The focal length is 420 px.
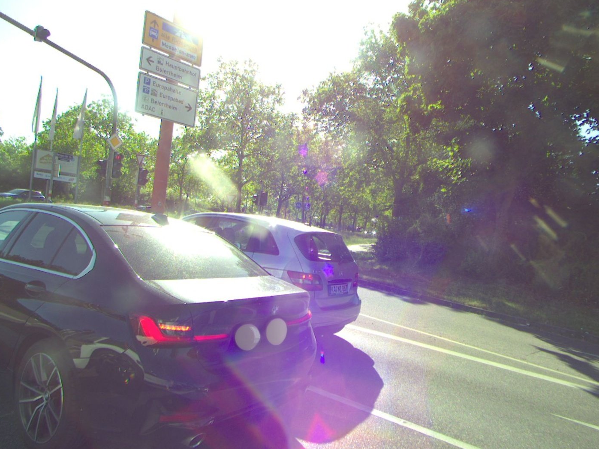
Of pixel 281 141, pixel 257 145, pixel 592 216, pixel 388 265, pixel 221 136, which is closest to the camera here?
pixel 592 216

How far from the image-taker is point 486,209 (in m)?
17.6

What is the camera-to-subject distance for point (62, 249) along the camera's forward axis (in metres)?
2.90

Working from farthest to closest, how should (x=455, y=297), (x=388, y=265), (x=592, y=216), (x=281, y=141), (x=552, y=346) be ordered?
(x=281, y=141) > (x=388, y=265) > (x=592, y=216) > (x=455, y=297) > (x=552, y=346)

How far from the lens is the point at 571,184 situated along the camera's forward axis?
15305mm

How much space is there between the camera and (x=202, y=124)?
34.1 meters

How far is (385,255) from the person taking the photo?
60.1ft

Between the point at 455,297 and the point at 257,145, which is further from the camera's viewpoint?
the point at 257,145

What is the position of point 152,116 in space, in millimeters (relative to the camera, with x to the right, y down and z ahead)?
(-4423, -3131, 12923)

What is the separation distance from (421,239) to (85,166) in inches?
1397

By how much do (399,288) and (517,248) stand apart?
438 cm

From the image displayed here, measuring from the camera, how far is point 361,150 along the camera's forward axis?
29883mm

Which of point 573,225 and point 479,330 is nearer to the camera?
point 479,330

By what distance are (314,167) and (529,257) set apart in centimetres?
1979

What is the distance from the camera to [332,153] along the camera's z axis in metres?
30.1

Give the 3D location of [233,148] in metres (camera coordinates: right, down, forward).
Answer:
(-5.56, -6.11, 35.72)

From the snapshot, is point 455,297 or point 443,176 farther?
point 443,176

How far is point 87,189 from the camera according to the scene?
74.8m

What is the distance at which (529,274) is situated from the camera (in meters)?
12.7

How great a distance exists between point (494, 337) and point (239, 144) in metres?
30.0

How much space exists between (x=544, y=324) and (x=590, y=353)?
1.89 meters

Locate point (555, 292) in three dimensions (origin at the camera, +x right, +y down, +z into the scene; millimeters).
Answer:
(7222, 1842, 11768)

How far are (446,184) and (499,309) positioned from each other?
656 cm
